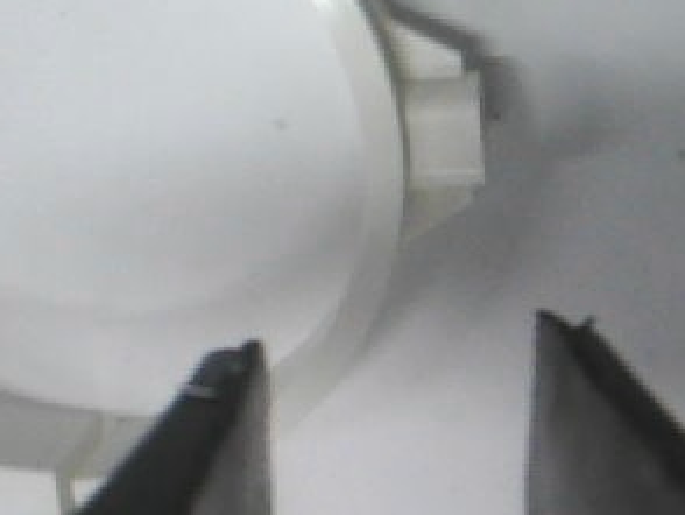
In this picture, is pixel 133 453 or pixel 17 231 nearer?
pixel 133 453

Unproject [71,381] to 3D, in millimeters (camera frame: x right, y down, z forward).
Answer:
(-49, 22, 213)

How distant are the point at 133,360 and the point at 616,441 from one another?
0.132 meters

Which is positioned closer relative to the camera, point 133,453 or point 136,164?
point 133,453

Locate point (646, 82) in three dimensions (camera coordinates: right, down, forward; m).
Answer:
(0.048, -0.027, 0.178)

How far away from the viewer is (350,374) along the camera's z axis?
205 millimetres

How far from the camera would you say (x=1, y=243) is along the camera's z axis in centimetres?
20.6

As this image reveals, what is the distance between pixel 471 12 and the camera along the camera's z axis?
0.585 feet

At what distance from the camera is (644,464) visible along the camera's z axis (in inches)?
3.48

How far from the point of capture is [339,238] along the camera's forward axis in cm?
19.6

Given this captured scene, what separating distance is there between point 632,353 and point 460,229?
0.117 feet

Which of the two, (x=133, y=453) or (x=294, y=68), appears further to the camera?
(x=294, y=68)

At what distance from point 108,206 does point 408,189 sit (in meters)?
0.056

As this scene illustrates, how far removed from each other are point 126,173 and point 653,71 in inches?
3.52

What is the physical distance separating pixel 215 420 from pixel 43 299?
11.9 cm

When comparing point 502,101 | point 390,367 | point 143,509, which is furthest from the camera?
point 390,367

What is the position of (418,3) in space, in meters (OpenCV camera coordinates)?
(0.012, -0.040, 0.179)

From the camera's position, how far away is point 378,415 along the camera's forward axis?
0.207 meters

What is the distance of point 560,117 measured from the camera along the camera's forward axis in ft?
0.597

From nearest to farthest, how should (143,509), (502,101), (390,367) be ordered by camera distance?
(143,509) → (502,101) → (390,367)

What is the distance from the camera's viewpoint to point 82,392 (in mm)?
214

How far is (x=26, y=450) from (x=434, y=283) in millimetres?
75

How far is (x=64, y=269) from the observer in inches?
8.10
